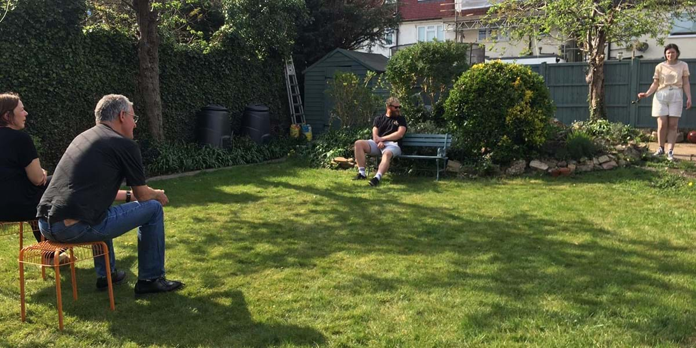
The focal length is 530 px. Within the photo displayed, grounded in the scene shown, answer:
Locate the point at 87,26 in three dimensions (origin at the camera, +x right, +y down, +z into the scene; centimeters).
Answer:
(-466, -263, 952)

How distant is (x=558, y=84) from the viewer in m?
13.6

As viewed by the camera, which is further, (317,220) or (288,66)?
(288,66)

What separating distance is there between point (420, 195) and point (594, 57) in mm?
7570

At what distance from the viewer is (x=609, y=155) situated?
26.8 ft

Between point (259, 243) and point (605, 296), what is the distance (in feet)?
9.53

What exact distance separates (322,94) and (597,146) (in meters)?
8.12

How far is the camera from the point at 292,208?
6.46m

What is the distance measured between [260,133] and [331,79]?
9.85ft

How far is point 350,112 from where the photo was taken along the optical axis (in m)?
11.5

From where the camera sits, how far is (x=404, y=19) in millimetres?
23922

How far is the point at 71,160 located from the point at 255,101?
9.89 metres

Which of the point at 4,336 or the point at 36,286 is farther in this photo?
the point at 36,286

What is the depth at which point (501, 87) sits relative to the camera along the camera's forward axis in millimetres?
8180

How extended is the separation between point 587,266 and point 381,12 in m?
14.3

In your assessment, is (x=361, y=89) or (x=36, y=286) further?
(x=361, y=89)

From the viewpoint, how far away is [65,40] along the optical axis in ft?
28.1

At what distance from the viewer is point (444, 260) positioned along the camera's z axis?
14.2 feet

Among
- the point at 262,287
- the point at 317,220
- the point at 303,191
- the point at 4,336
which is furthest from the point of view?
the point at 303,191

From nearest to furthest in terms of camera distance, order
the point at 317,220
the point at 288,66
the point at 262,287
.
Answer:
the point at 262,287 < the point at 317,220 < the point at 288,66

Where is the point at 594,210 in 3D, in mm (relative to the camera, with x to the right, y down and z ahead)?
(2748, 405, 5934)

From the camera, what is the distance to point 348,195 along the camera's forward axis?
23.6 feet

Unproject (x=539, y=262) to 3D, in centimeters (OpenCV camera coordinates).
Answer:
(151, 70, 419)
